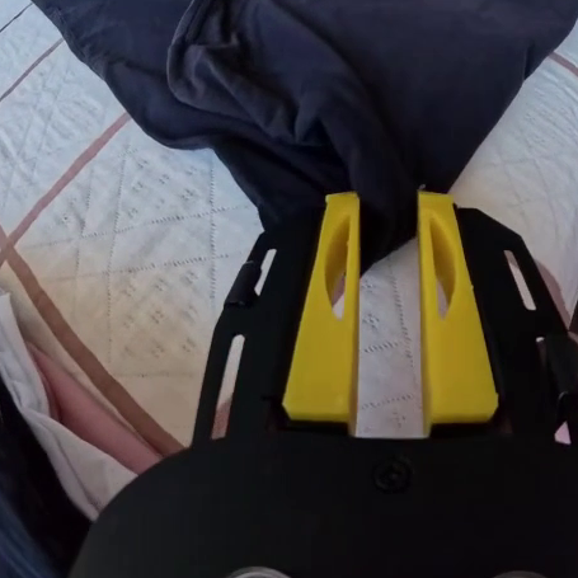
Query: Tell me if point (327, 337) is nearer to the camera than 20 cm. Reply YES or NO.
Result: YES
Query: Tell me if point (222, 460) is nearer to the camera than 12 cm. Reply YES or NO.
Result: YES
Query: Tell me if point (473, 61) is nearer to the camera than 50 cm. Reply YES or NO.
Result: YES
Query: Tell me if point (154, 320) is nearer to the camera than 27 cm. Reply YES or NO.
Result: YES
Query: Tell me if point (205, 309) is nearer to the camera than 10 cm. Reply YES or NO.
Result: NO
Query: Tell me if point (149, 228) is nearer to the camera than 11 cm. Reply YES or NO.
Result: NO
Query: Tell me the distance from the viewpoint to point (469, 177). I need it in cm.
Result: 19.0 cm
